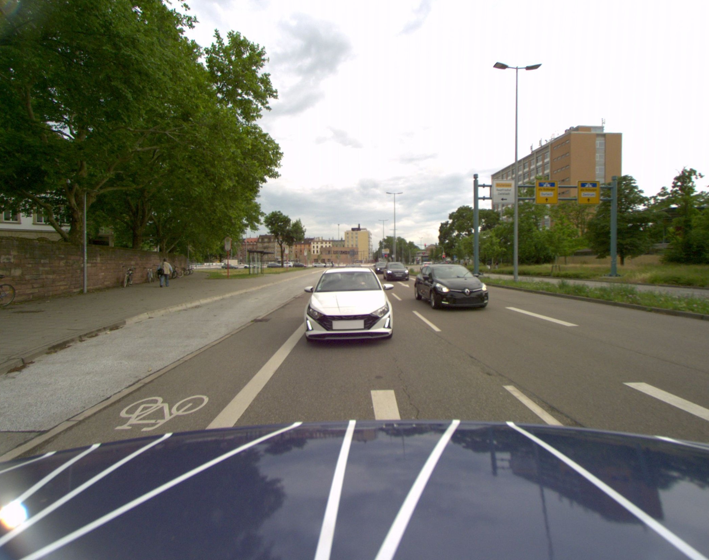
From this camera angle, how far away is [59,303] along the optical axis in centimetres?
1126

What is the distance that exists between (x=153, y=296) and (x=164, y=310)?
14.2 feet

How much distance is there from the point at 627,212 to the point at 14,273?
49.5m

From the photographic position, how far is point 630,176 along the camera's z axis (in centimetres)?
3483

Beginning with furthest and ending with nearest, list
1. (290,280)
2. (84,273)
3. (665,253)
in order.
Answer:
(665,253) → (290,280) → (84,273)

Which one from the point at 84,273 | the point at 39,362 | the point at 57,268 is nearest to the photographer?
the point at 39,362

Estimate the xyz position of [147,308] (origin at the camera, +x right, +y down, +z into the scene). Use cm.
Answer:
(-713, 95, 1056)

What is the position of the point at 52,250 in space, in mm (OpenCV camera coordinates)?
(-11716, -1174, 11802)

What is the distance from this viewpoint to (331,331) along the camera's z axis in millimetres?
5486

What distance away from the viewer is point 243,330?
8315mm

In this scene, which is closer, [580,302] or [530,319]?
[530,319]

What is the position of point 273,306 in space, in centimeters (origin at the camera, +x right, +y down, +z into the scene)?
(-338, 107, 1286)

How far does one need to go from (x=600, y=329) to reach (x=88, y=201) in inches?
822

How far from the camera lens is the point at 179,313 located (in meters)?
10.5

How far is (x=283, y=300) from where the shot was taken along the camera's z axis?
14.7 metres

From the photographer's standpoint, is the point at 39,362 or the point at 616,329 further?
the point at 616,329

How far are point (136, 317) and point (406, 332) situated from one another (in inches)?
303

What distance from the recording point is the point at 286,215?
57.0m

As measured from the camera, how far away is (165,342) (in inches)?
274

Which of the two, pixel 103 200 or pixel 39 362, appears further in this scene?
pixel 103 200

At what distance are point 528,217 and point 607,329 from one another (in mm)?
52448

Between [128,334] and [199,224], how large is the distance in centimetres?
2511

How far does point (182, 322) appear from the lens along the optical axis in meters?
9.24
